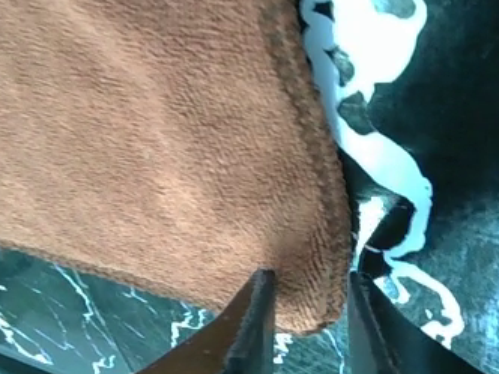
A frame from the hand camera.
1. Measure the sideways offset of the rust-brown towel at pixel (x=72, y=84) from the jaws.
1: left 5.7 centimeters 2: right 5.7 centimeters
1
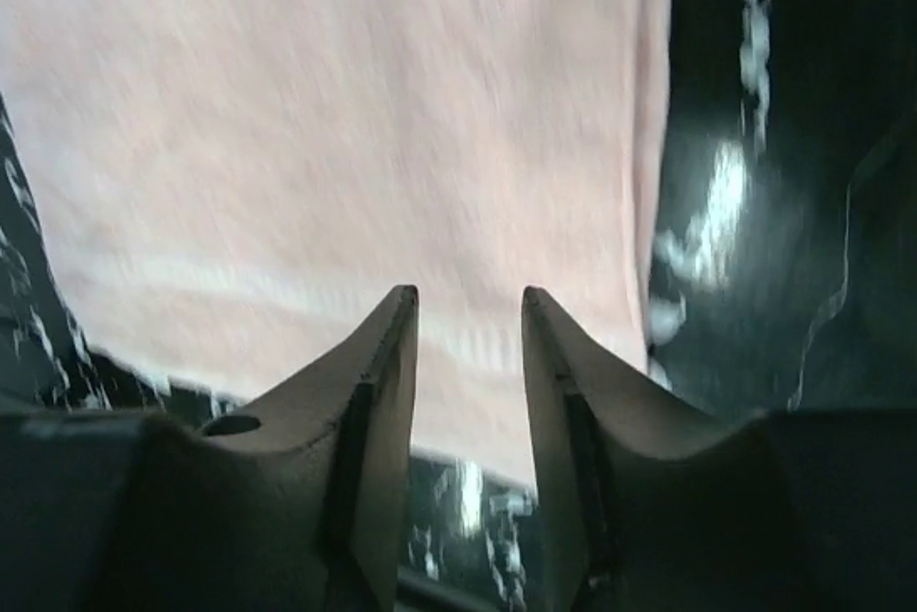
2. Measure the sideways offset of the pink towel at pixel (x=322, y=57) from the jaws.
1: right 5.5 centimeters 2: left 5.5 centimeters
2
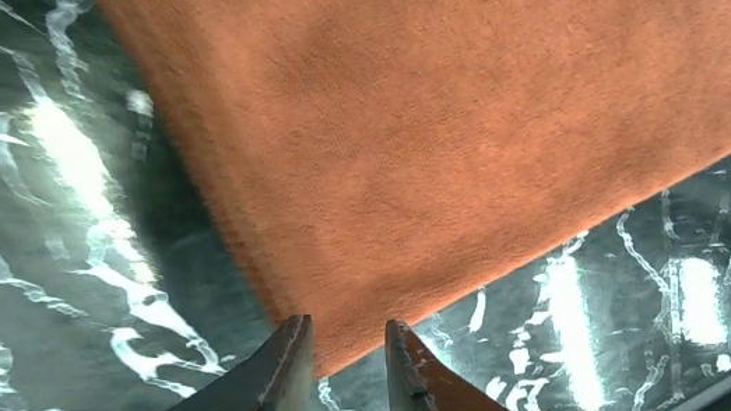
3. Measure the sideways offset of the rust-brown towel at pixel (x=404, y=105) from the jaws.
Right 1.7 centimeters.
